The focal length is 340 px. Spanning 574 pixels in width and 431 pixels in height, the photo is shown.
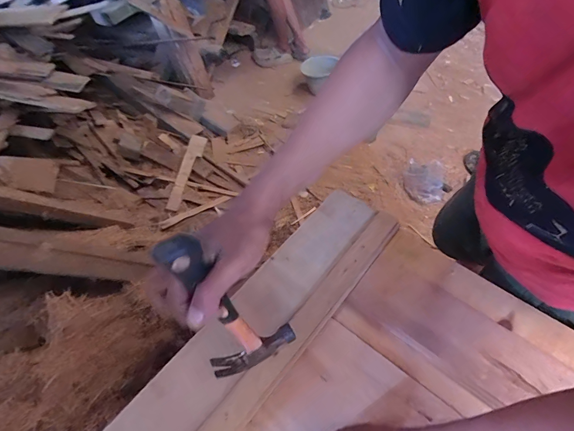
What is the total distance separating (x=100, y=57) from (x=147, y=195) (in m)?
0.86

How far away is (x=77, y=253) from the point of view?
1.06 metres

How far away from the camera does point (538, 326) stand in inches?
18.97

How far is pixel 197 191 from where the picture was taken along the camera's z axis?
1837mm

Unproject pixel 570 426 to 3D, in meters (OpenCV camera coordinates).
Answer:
(0.235, 0.175, 0.269)

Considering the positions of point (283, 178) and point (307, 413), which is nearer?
point (283, 178)

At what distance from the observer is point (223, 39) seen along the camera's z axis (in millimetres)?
2539

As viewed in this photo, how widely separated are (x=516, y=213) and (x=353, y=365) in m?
0.30

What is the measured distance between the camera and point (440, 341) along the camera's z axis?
0.50 metres

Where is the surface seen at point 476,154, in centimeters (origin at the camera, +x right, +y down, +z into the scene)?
(111.3, -35.6, 193.9)

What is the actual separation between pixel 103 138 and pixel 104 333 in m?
1.30

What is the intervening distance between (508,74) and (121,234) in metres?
1.41

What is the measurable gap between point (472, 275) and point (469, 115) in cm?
196.1

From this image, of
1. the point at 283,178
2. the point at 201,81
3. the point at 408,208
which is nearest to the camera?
the point at 283,178

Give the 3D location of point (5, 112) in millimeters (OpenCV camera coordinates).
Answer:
(-1076, -394, 1379)

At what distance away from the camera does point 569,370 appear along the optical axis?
0.45 m

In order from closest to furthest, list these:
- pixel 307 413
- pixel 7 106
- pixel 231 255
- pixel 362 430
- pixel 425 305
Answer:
1. pixel 231 255
2. pixel 362 430
3. pixel 307 413
4. pixel 425 305
5. pixel 7 106

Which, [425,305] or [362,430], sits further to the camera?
[425,305]

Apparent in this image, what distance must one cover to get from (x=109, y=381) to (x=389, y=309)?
0.68m

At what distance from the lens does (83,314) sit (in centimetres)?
95.1

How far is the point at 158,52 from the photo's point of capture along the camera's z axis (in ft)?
7.32

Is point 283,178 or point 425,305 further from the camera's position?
point 425,305

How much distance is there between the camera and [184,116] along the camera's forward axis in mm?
2052
